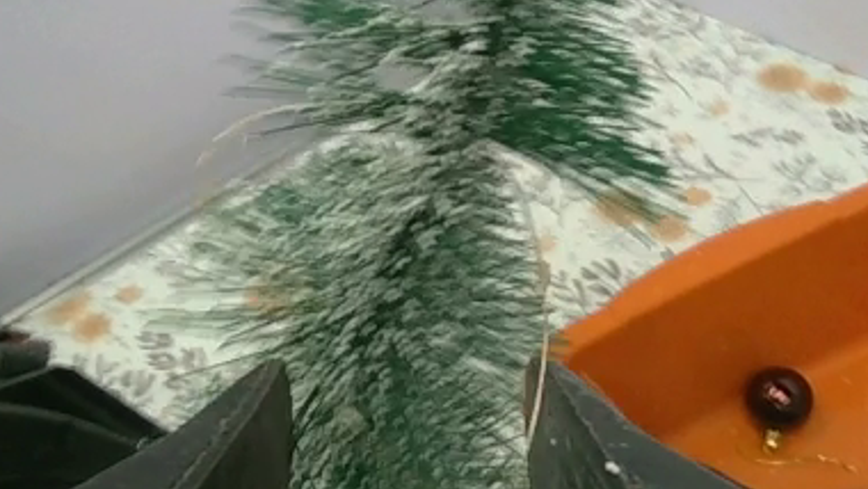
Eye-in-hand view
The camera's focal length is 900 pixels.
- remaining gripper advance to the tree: 1.5 in.
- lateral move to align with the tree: Right 0.4 in.
